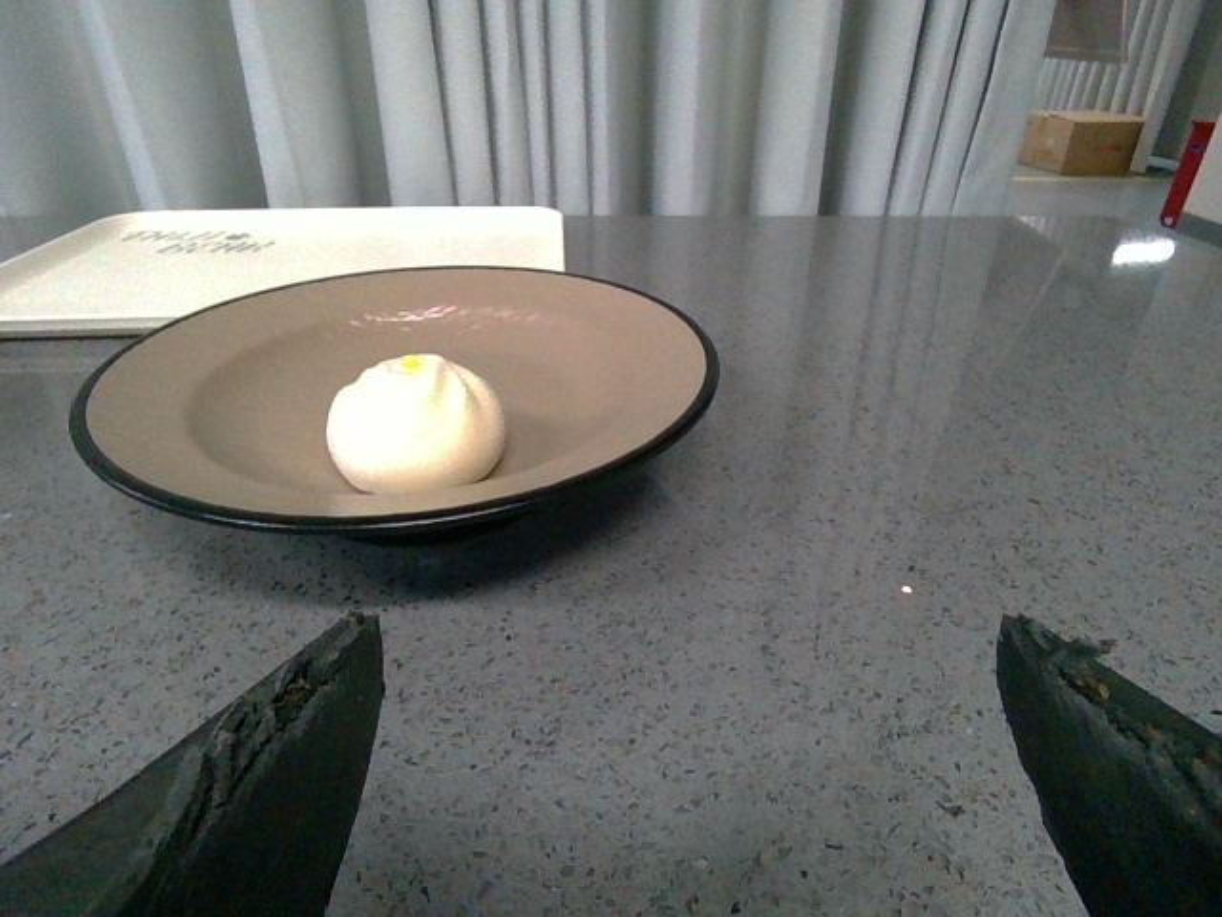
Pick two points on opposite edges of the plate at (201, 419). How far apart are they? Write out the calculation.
Physical size ≈ 21.1 cm
Edge pixels: (71, 421), (717, 383)
Apparent size = √((717 - 71)² + (421 - 383)²) = 647 px
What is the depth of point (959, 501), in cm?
28.7
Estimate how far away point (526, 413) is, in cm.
31.5
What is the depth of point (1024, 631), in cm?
9.6
